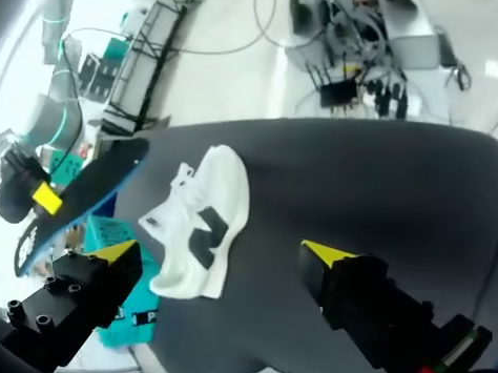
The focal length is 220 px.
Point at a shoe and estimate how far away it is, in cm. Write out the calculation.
Pixel: (203, 215)
Opposite edges: (157, 208), (236, 236)
Size in the image = √((236 − 157)² + (236 − 208)²) = 84 px
Physical size ≈ 14.0 cm
Distance from the camera = focal length × physical size ÷ size in the image = 220 × 14.0 ÷ 84 = 36.7 cm
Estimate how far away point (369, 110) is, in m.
0.785
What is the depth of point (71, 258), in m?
0.068
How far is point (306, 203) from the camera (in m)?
0.294
